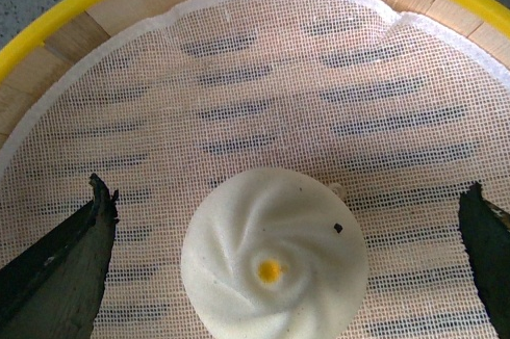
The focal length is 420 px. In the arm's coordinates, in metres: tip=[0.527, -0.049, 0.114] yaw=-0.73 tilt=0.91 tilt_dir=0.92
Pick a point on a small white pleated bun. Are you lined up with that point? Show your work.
Small white pleated bun: pixel (271, 277)
Spot straight below the gripper: (281, 217)
Gap right in the image ≈ -0.003 m
Gap up in the image ≈ -0.016 m
Image right, in the arm's axes = (cos(yaw), sin(yaw)) = (cos(-0.73), sin(-0.73)) = (0.745, -0.667)
Image up, in the arm's axes = (-sin(yaw), cos(yaw)) = (0.667, 0.745)
Move = gap right · image right + gap up · image up = -0.003 · (0.745, -0.667) + (-0.016) · (0.667, 0.745) = (-0.013, -0.010) m
Target = tip + move = (0.527, -0.049) + (-0.013, -0.010) = (0.514, -0.059) m
Distance to move = √((-0.013)² + (-0.010)²) = 0.016 m
Lined up (within 0.02 m)? 0.016 < 0.02, so yes
